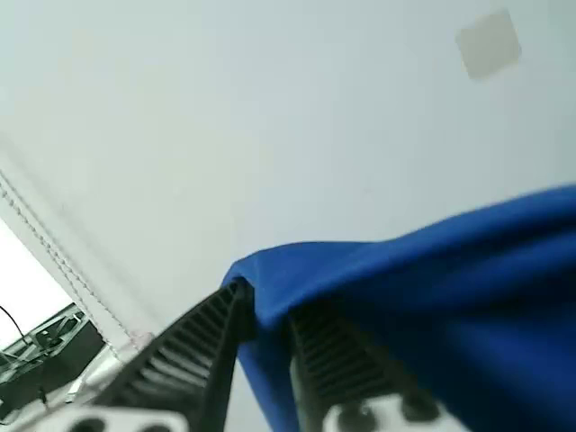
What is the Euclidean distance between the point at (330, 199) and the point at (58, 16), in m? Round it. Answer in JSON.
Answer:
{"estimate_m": 0.38}
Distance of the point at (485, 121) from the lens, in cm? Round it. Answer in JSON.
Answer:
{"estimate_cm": 53}
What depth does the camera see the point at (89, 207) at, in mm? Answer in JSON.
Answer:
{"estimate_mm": 522}
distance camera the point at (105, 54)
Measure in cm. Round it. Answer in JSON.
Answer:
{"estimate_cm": 47}
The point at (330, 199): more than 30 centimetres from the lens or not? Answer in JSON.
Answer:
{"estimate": true}
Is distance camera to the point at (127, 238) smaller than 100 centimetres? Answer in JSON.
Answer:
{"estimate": true}
